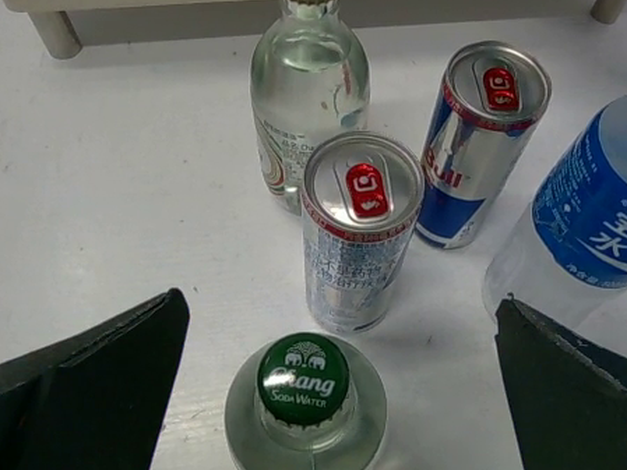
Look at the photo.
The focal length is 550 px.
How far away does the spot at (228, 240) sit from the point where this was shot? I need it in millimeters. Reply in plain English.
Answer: The depth of the spot at (228, 240) is 365mm.
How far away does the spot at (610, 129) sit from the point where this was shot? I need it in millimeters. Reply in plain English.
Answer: The depth of the spot at (610, 129) is 202mm.
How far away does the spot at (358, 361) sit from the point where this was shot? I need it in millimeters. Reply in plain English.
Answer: The depth of the spot at (358, 361) is 203mm.
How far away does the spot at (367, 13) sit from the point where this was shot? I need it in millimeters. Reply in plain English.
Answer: The depth of the spot at (367, 13) is 468mm.
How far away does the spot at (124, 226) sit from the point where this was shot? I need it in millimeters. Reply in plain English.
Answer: The depth of the spot at (124, 226) is 370mm.
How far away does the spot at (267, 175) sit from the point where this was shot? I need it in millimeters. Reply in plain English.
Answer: The depth of the spot at (267, 175) is 345mm.
